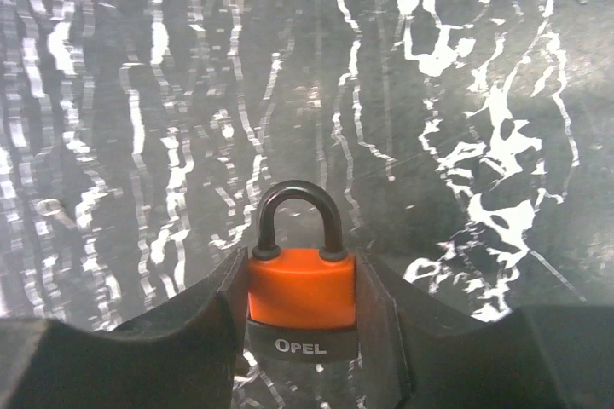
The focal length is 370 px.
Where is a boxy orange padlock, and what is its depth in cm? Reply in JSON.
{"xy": [300, 323], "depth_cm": 14.2}
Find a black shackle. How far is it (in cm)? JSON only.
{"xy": [290, 189], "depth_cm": 14.1}
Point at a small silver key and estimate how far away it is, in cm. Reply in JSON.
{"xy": [49, 208], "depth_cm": 38.8}
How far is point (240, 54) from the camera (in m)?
0.227
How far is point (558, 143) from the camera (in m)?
0.156
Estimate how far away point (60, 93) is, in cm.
33.3
